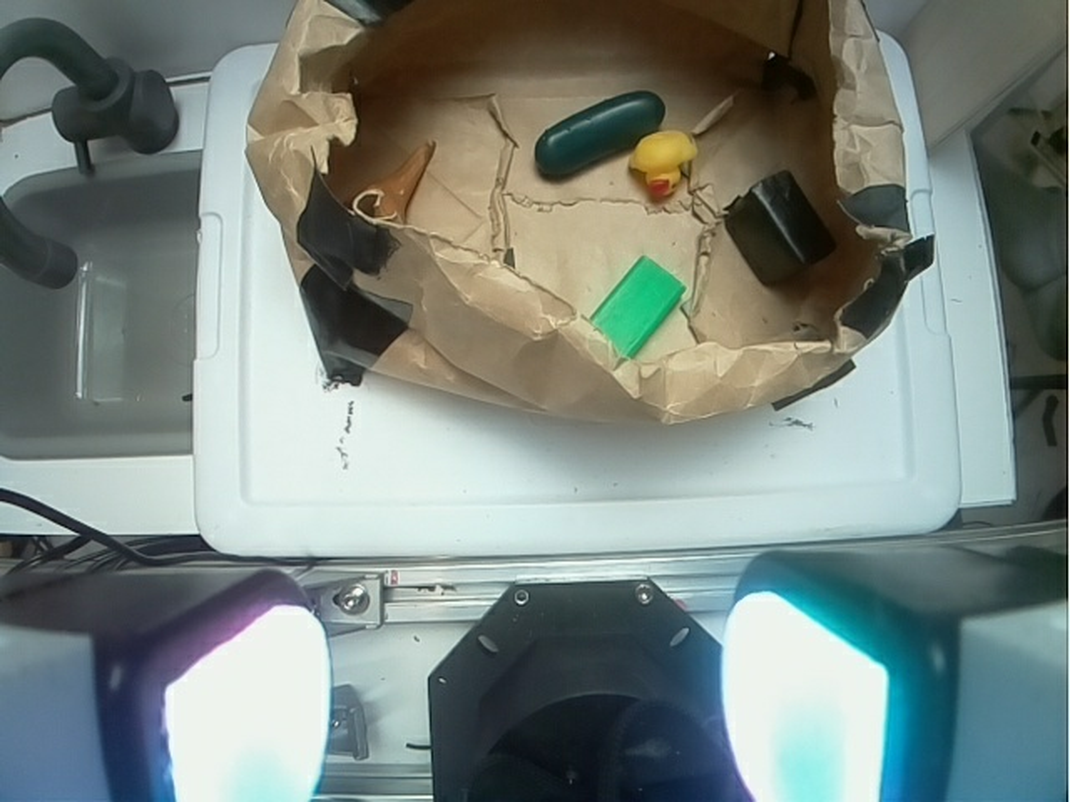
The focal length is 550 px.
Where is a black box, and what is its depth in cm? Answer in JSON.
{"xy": [778, 226], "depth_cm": 25.8}
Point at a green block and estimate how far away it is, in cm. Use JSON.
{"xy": [639, 304], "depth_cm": 28.7}
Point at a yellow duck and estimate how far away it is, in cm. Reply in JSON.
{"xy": [664, 162], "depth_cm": 28.0}
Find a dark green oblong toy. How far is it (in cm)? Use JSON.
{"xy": [597, 132], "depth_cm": 28.8}
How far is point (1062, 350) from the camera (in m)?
0.295
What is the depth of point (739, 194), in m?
0.298
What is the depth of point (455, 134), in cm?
30.7
